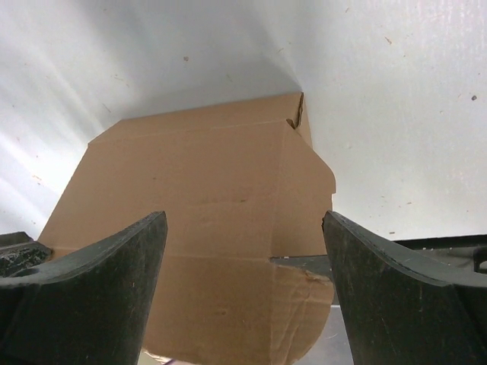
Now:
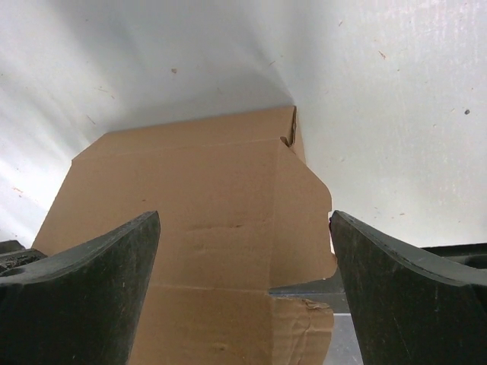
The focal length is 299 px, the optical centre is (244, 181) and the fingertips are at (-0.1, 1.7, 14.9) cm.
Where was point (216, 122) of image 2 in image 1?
[226, 109]
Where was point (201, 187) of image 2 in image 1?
[210, 166]
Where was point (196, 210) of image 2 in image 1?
[205, 187]
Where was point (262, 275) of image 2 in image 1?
[264, 245]
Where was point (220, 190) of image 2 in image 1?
[228, 169]
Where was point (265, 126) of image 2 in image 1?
[272, 111]
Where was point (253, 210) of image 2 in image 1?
[257, 186]
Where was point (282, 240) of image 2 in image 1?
[285, 214]
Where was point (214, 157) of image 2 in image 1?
[223, 139]
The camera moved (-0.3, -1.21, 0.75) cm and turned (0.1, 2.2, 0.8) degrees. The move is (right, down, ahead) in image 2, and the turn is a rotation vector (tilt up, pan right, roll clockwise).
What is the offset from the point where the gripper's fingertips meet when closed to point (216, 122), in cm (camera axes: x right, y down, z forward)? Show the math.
Same point in image 1: (226, 109)
Lens distortion: small, but the shift is too small to rely on once the turn is undone
Depth by eye ≈ 23.5 cm
Right of the camera = (x - centre x) × depth / focal length = (216 - 244) × 23.5 / 299 = -2.2 cm
Down from the camera = (y - centre y) × depth / focal length = (122 - 181) × 23.5 / 299 = -4.6 cm
Offset = (right, down, depth) - fingertips = (-2.2, -4.6, 23.5) - (-0.1, 1.7, 14.9) = (-2.1, -6.3, 8.6) cm
Between the fingers? no
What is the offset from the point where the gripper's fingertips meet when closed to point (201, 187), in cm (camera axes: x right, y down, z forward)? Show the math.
Same point in image 1: (210, 166)
Lens distortion: small
With the camera's turn undone = (210, 166) rotated by (-0.1, -2.2, -0.8) degrees = (198, 167)
Parallax in y = 167 - 187 = -20 px
Pixels from centre = 167 - 181 = -14 px
Depth = (focal length × move down - pixels from centre × move ahead) / parallax = (299 × (-1.21) - (-14) × 0.75) / (-20) = (-361.79 - (-10.5)) / (-20) = -351.29 / (-20) = 17.6 cm
Right of the camera = (x - centre x) × depth / focal length = (201 - 244) × 17.6 / 299 = -2.5 cm
Down from the camera = (y - centre y) × depth / focal length = (187 - 181) × 17.6 / 299 = 0.4 cm
Offset = (right, down, depth) - fingertips = (-2.5, 0.4, 17.6) - (-0.1, 1.7, 14.9) = (-2.4, -1.3, 2.7) cm
Between the fingers? no
